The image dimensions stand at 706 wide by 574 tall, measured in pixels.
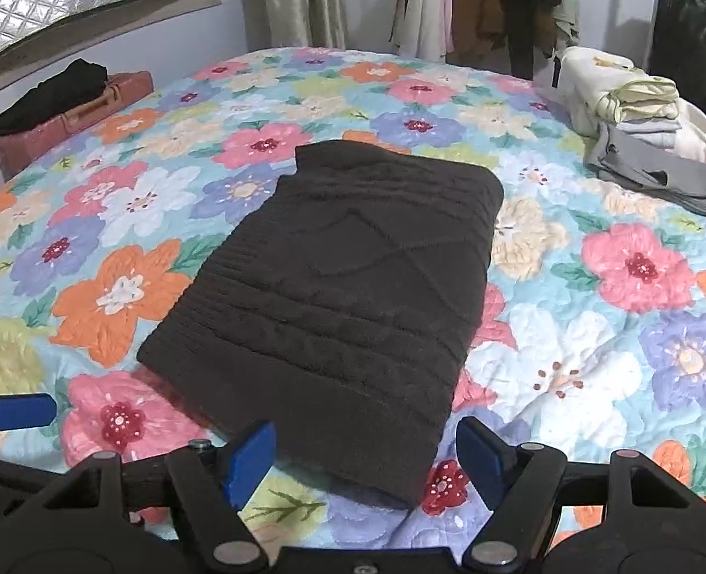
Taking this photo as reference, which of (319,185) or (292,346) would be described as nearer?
(292,346)

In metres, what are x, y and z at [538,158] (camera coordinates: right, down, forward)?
(0.296, -0.214, 0.638)

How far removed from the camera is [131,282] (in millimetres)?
461

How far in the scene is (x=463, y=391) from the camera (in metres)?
0.35

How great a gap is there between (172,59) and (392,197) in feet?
4.63

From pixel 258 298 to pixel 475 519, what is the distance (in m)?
0.24

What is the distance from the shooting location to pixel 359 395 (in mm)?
293

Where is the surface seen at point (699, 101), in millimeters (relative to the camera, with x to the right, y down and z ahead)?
(1018, -588, 902)

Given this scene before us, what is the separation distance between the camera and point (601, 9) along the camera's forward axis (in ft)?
3.73

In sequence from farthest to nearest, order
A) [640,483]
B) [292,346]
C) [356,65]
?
[356,65] → [292,346] → [640,483]

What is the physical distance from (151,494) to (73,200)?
713 mm

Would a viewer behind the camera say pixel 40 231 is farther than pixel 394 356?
Yes

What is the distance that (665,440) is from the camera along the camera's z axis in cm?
28.7

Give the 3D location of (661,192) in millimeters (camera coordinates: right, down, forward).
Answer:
(477, -161, 544)

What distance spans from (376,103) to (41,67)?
1.03 m

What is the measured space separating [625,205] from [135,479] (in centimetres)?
65.5

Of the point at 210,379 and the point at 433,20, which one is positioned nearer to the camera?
the point at 210,379

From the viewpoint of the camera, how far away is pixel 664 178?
0.53 m

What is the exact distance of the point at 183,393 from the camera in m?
0.33

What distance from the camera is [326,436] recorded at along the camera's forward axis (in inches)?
11.28

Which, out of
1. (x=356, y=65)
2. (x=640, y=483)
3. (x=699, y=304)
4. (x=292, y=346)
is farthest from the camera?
(x=356, y=65)

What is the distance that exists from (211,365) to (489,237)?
0.28m

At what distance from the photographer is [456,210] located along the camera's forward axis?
400mm
